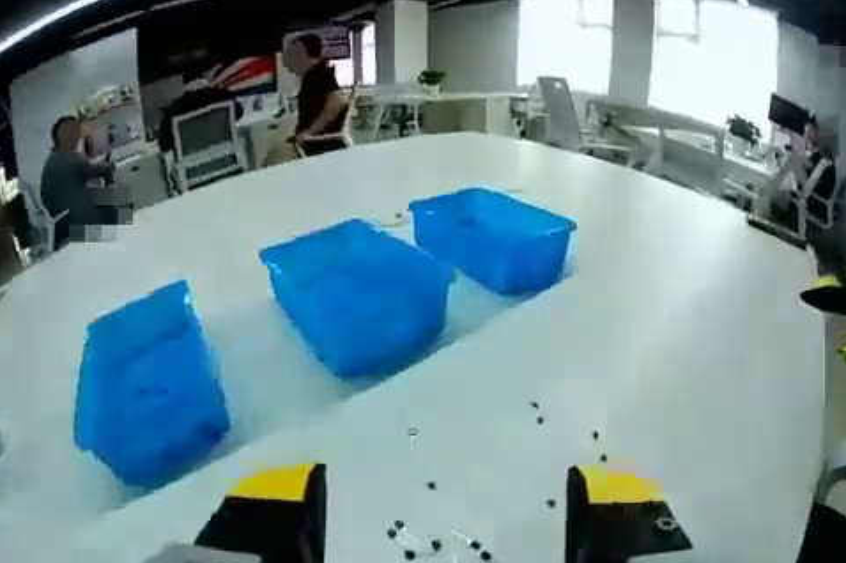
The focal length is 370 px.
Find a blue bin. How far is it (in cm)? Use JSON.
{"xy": [512, 266], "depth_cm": 34.7}
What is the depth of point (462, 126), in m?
4.011
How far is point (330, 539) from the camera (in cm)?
17.0
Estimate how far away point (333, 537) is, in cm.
17.1
